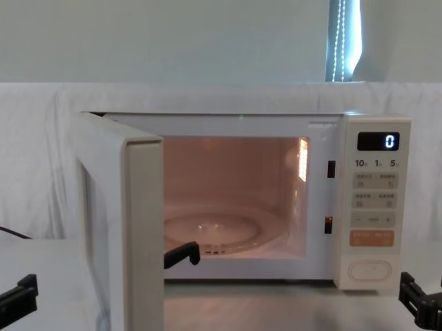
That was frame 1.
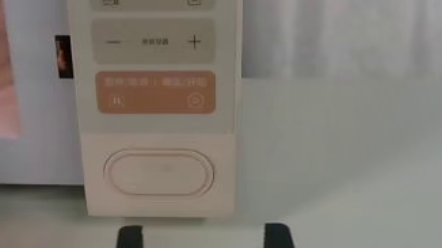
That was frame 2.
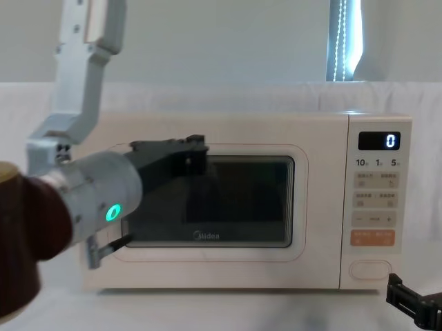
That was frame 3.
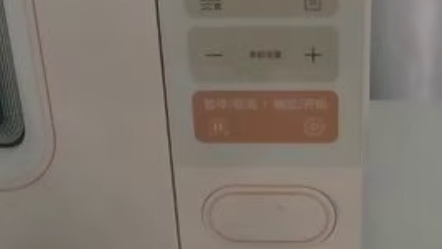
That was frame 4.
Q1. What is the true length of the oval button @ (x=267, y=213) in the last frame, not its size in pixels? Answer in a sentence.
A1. Lengthwise, the oval button @ (x=267, y=213) in the last frame comes in at around 0.06 m.

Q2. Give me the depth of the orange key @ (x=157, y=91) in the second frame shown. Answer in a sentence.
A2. The camera's distance to the orange key @ (x=157, y=91) in the second frame shown comes out to 0.26 m.

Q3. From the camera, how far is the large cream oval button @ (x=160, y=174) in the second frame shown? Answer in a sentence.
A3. The large cream oval button @ (x=160, y=174) in the second frame shown is at a depth of 0.28 m.

